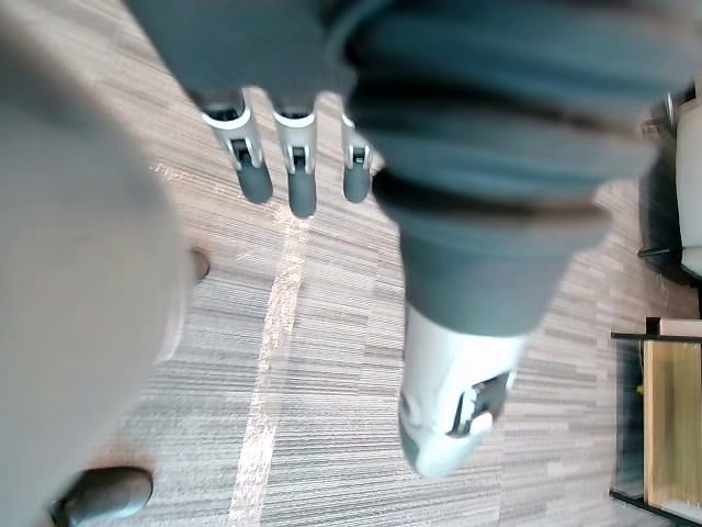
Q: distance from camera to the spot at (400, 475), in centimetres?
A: 70 centimetres
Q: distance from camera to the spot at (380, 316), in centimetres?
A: 70 centimetres
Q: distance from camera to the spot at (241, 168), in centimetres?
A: 15 centimetres
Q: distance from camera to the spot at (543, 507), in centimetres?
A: 93 centimetres
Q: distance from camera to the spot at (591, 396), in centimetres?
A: 110 centimetres
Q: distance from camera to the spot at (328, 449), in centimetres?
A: 63 centimetres
